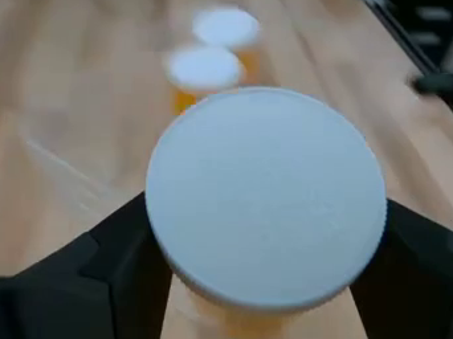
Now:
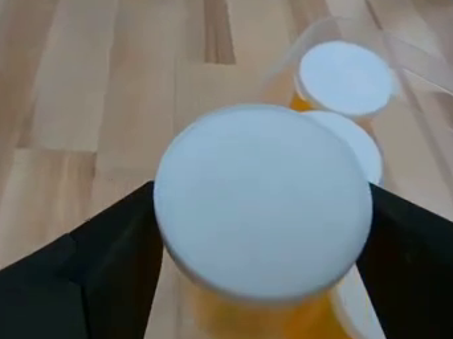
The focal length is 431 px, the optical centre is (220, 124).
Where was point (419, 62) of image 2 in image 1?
[324, 43]
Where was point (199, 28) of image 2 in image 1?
[149, 34]
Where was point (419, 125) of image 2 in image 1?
[318, 82]
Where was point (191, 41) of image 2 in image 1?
[142, 43]
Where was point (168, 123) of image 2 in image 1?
[122, 93]
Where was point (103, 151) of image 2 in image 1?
[74, 112]
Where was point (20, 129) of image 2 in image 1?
[13, 103]
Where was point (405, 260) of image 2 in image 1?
on the gripper
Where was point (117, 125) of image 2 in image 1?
[84, 96]
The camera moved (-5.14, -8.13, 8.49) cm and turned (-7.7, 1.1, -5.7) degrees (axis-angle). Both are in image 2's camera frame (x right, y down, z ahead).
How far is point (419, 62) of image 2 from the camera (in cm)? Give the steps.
Same point in image 1: (324, 43)
Lens distortion: small
Without the rotation = (324, 43) rotated by (7.7, -1.1, 5.7) degrees = (329, -7)
Parallax in x = 329 − 419 = -90 px
Pixels from centre = 329 − 220 = 109 px
Depth = (focal length × move right − pixels from centre × move ahead) ÷ parallax = (431 × (-5.14) − 109 × 8.49) ÷ (-90) = (-2215.34 − 925.41) ÷ (-90) = -3140.75 ÷ (-90) = 34.9 cm
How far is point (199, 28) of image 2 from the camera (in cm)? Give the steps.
Same point in image 1: (149, 34)
Lens distortion: small
Without the rotation = (149, 34) rotated by (7.7, -1.1, 5.7) degrees = (150, -36)
Parallax in y = -36 − 28 = -64 px
Pixels from centre = -36 − 124 = -160 px
Depth = (focal length × move down − pixels from centre × move ahead) ÷ parallax = (431 × (-8.13) − (-160) × 8.49) ÷ (-64) = (-3504.03 − (-1358.4)) ÷ (-64) = -2145.63 ÷ (-64) = 33.5 cm
